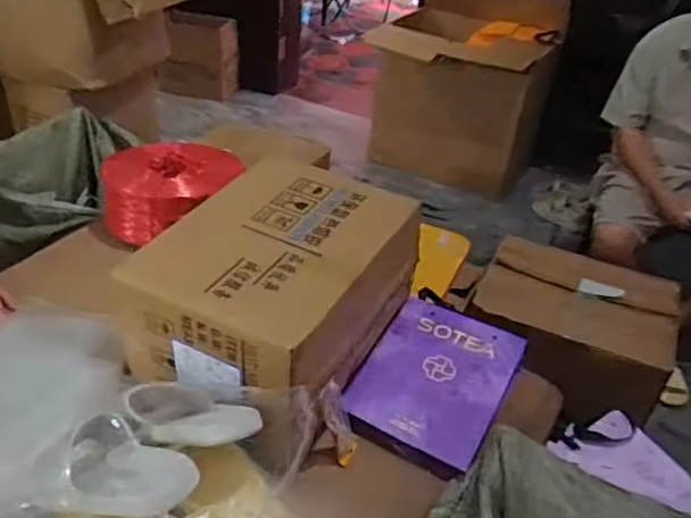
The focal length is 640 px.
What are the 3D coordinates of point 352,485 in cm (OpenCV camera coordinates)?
(1.0, 30.2, 85.5)

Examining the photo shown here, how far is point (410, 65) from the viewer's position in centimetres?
235.9

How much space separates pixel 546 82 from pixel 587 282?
3.245 ft

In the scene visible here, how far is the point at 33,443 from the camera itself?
81.3 centimetres

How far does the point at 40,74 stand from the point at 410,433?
1.628 meters

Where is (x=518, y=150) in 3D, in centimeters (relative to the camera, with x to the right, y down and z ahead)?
(59.9, -37.6, 225.0)

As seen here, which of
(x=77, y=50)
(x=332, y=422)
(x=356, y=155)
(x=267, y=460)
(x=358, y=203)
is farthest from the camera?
(x=356, y=155)

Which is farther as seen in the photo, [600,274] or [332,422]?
[600,274]

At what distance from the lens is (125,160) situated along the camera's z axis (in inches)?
47.58

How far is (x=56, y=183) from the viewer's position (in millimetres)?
1537

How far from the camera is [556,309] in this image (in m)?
1.452

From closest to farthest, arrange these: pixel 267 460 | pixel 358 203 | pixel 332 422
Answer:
pixel 267 460
pixel 332 422
pixel 358 203

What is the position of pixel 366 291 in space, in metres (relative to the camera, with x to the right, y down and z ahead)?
(0.028, 0.044, 0.871)

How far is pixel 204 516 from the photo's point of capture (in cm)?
64.7

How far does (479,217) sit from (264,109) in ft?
3.515

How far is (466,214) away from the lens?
2.237 meters

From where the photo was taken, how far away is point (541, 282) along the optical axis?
1.418 m

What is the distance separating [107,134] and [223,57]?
48.97 inches

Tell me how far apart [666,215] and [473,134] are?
768mm

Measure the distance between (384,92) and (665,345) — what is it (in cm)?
155.2

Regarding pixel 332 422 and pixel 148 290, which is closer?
pixel 148 290

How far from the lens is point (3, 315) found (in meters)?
1.005

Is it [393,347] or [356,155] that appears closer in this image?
[393,347]
